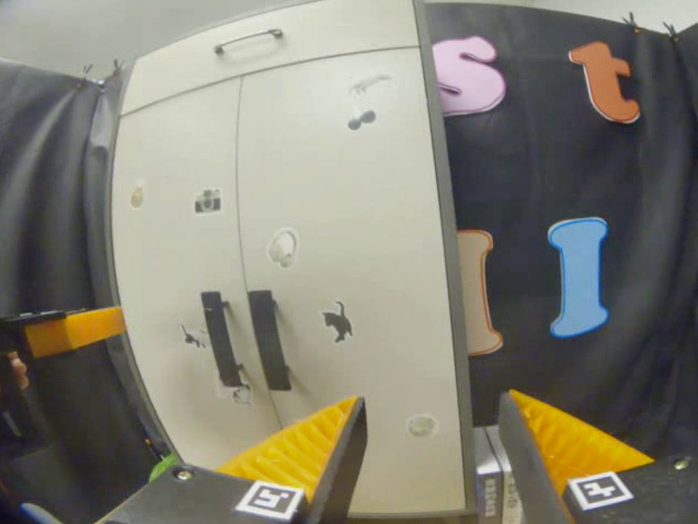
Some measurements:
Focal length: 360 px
Does the spot at pixel (340, 99) appear deeper in the image than the spot at pixel (537, 190)?

no

Estimate the camera's range to the spot at pixel (185, 102). Measure in cm. Leave out the unit.

46.1

Which is further into the scene, the spot at pixel (673, 181) or the spot at pixel (622, 418)?

spot at pixel (622, 418)

Please tell me the depth of the spot at pixel (162, 151) as seen from the camera. Measure in cm. Leave out the unit.

46.7

distance camera the spot at pixel (195, 125)
Measure in cm. Leave out the unit.

45.6

